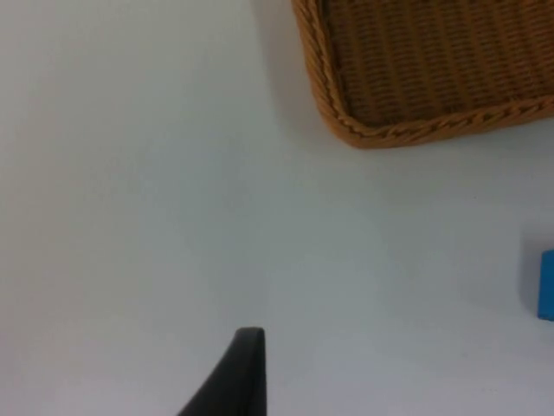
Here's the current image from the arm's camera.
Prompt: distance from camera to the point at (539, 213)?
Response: That's 40 centimeters.

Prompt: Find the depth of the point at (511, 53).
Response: 42 centimeters, roughly.

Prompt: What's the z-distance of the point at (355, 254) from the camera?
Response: Close to 38 centimeters.

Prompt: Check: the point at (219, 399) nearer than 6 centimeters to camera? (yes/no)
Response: No

